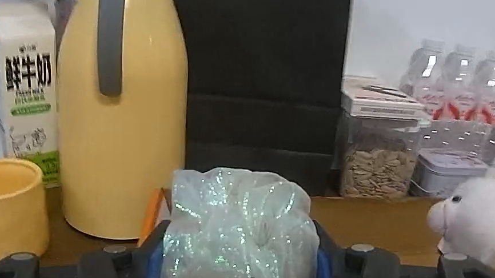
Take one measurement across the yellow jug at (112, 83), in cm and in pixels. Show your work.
True size ≈ 13.0 cm
Opposite edges: (57, 83), (187, 83)
Size in the image = 187 − 57 = 130 px
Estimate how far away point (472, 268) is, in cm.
8.6
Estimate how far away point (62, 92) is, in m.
0.39
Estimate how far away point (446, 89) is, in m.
0.61
